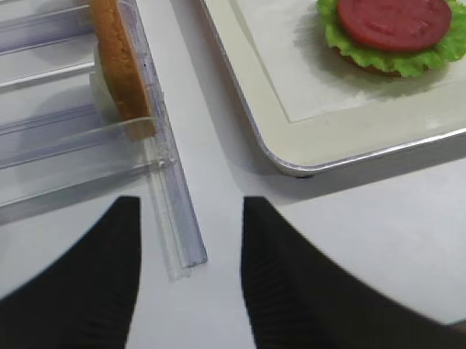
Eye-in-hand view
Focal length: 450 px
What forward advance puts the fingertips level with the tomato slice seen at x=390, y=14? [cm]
approx. 24.6 centimeters
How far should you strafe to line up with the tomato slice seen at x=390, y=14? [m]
0.153 meters to the right
